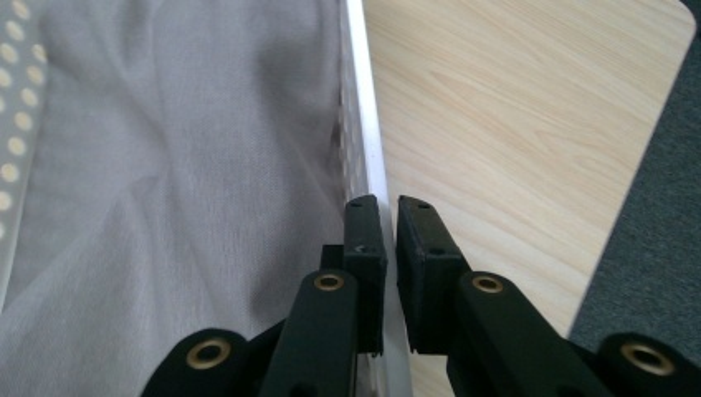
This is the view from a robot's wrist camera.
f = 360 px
Query: Say whether pixel (553, 219) is located less than 90 millimeters from the camera that shot this.
Result: No.
Query: So how far is pixel (680, 161) from pixel (553, 219)? (Unit: mm) Reply in plain English.
Result: Close to 1116 millimeters.
Query: How long would a straight line from pixel (83, 184) to pixel (182, 325) be? (Unit: mm) Reply in plain English.
Result: The distance is about 95 millimeters.
